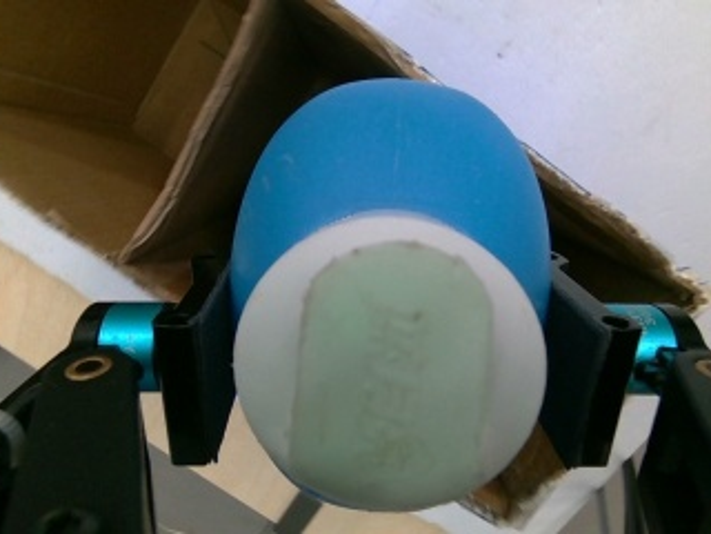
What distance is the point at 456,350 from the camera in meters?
0.066

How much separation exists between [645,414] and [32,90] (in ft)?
1.282

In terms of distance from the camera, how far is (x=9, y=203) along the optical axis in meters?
0.319

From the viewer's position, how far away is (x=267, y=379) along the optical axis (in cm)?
6.9

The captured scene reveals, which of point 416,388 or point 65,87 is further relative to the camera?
point 65,87

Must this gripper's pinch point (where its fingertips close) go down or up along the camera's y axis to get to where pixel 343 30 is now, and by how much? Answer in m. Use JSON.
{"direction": "up", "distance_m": 0.074}

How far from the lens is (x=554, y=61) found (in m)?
0.280

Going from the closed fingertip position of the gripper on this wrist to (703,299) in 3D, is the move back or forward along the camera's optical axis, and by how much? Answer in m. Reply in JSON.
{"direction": "forward", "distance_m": 0.032}

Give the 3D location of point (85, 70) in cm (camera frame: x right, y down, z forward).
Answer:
(-13.3, -9.7, 23.0)

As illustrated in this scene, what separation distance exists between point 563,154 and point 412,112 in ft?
0.771

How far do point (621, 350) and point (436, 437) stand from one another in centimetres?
3.4

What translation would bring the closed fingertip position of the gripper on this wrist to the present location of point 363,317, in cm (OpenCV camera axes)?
(-0.3, -0.1, -4.8)

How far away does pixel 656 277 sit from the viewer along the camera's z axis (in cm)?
15.7

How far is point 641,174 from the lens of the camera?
0.290 metres

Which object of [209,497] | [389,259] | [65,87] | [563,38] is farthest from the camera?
[209,497]

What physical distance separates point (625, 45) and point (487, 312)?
0.281 m

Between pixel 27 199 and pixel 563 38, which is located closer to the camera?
pixel 27 199

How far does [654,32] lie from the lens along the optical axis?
0.899 feet

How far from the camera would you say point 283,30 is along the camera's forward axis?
15.8cm

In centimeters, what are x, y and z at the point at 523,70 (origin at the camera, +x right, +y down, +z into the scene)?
(9.6, -11.3, 28.2)

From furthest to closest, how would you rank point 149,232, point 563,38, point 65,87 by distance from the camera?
1. point 563,38
2. point 65,87
3. point 149,232

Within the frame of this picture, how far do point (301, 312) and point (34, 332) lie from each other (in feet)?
1.252

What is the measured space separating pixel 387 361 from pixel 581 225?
126 millimetres

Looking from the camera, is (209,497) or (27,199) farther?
(209,497)

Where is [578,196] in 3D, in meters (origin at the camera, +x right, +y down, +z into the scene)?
(0.062, -0.019, 0.137)

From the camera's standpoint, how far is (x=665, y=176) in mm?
290

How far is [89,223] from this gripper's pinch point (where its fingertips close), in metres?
0.103
